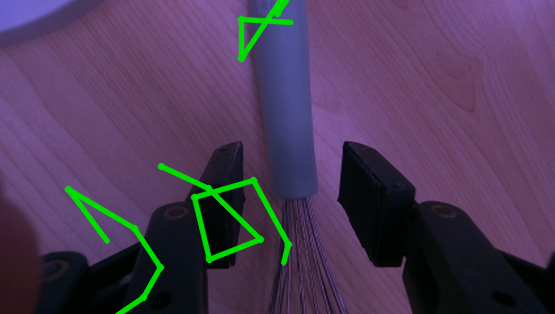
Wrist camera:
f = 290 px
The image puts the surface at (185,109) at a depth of 13.9cm.
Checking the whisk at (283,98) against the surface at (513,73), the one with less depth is the whisk at (283,98).
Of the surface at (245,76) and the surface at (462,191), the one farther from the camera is the surface at (462,191).
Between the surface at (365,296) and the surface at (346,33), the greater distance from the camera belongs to the surface at (365,296).
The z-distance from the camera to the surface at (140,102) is 13.6cm.
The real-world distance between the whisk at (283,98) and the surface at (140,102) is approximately 7.0cm.
